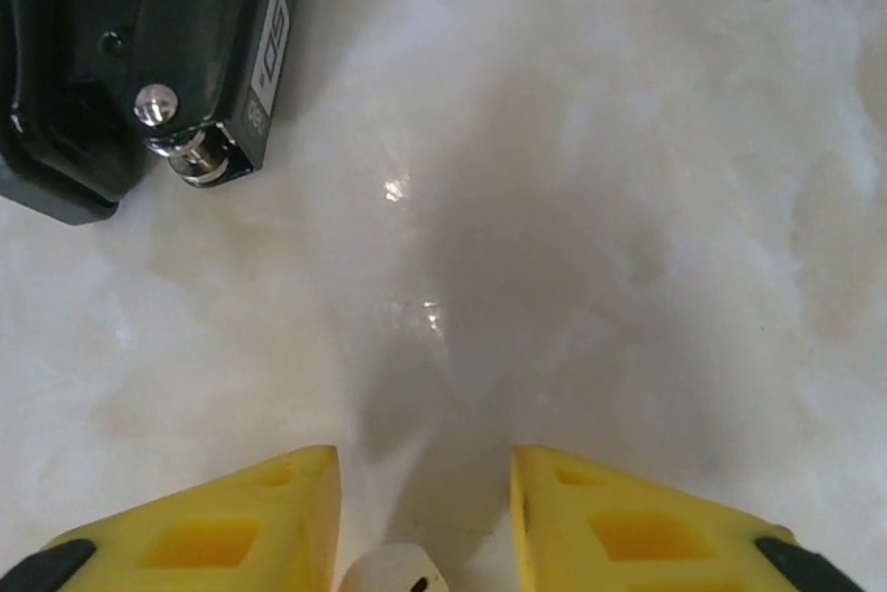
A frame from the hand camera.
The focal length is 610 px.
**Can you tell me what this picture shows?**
A close-up view past two yellow gripper fingers onto a glossy, marbled pale surface, with a small rounded white object between the fingers and part of a black device with metal fittings at the top left.

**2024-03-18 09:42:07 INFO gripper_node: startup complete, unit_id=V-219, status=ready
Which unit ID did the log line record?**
V-219

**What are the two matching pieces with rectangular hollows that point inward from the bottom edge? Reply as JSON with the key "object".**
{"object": "gripper fingers"}

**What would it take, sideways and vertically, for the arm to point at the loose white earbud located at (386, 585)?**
left: 0.6 cm, then down: 0.8 cm

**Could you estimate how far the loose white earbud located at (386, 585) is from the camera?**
about 8.5 cm

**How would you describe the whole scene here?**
The camera looks down at a shiny cream-and-grey marbled surface with soft shadows and a few bright glints. Two yellow gripper fingers reach in from the bottom, with a smooth white object bearing a dark mark partly visible between them. A black item with silver metal parts and a pale label sits in the top left corner, leaving most of the surface empty.

